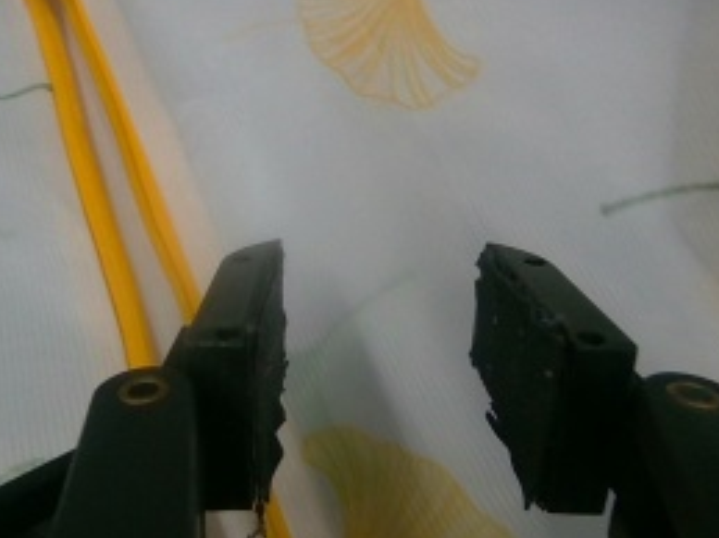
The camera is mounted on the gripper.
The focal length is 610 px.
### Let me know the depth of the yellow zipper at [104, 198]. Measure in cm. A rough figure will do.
15 centimetres

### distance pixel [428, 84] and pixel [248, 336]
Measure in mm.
120 millimetres

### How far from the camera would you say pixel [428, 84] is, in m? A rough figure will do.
0.17 metres

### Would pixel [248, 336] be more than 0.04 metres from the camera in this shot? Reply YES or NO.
YES

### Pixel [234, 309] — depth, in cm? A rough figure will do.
8 centimetres

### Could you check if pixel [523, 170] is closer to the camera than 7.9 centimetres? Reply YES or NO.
NO

